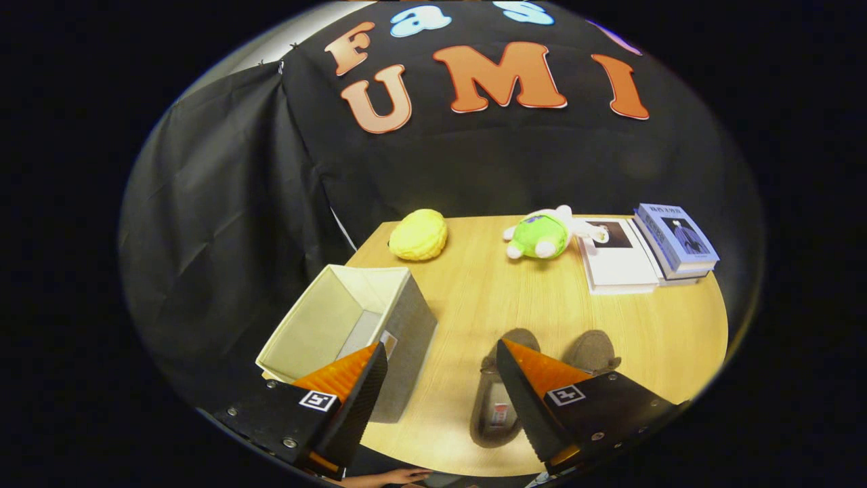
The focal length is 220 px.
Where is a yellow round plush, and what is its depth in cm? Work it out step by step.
Position in the image: (418, 234)
Edges: (390, 235), (448, 235)
Size in pixels = 448 − 390 = 58 px
Actual size ≈ 15.1 cm
Depth = focal length × actual size / size in pixels = 220 × 15.1 / 58 = 57.3 cm
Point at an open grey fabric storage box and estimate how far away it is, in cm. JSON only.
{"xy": [352, 325], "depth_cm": 45.1}
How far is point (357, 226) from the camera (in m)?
1.093
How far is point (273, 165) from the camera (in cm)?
71.6
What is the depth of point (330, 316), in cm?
39.6
